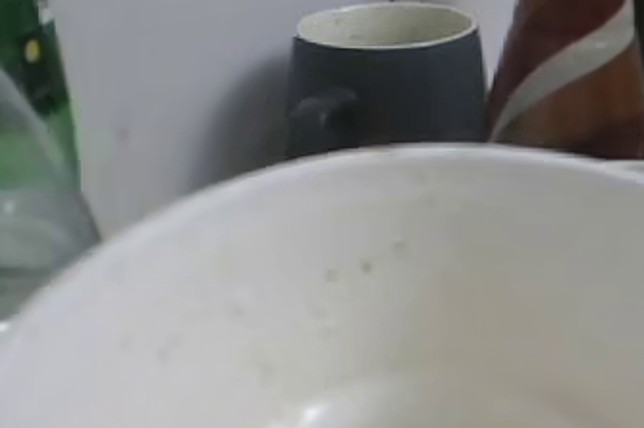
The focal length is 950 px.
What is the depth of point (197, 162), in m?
0.426
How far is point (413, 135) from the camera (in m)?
0.367
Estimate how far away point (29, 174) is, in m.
0.147
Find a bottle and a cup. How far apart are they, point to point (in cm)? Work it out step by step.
Bottle: pixel (567, 87), depth ≈ 28.5 cm
Cup: pixel (384, 72), depth ≈ 35.7 cm
Gap across the image ≈ 6.3 cm
Depth gap = 35.7 - 28.5 = 7.2 cm
Straight-line distance = √(gap across the image² + depth gap²) = √(6.3² + 7.2²) = 9.6 cm
